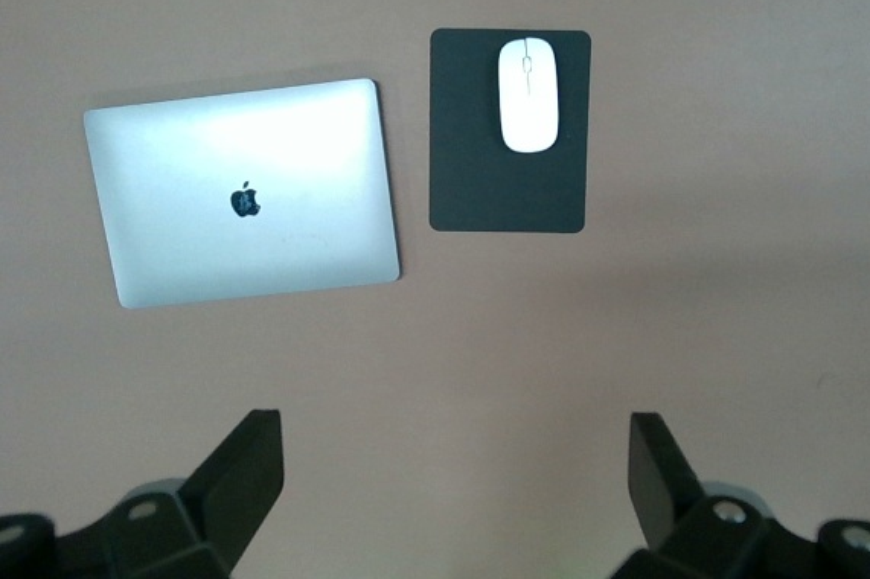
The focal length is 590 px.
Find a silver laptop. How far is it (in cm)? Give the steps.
Location: (246, 194)
Edges: (102, 211), (388, 179)
Apparent span = √((388 − 102)² + (211 − 179)²) = 288 px
Physical span ≈ 30.6 cm
Depth = focal length × physical span / apparent span = 590 × 30.6 / 288 = 62.7 cm
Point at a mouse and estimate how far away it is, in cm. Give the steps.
Location: (526, 60)
Edges: (524, 39), (532, 151)
Apparent span = √((532 − 524)² + (151 − 39)²) = 112 px
Physical span ≈ 11.2 cm
Depth = focal length × physical span / apparent span = 590 × 11.2 / 112 = 59.0 cm
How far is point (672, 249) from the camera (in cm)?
63.5
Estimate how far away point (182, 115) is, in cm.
60.5
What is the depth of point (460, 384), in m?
0.651
